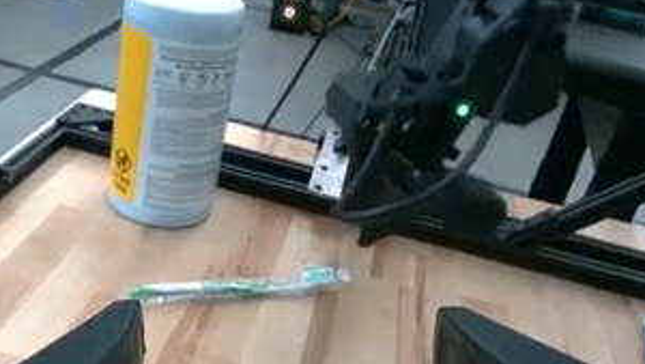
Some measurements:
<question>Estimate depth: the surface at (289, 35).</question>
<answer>That's 448.2 centimeters.</answer>
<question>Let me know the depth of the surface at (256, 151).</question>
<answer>It's about 83.6 centimeters away.</answer>
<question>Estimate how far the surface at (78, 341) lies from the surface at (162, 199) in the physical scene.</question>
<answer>About 57.2 centimeters.</answer>
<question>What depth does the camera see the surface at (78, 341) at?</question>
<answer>8.7 centimeters or so.</answer>
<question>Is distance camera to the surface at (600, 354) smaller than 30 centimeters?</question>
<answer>No</answer>
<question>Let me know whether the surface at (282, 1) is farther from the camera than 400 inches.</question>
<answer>No</answer>
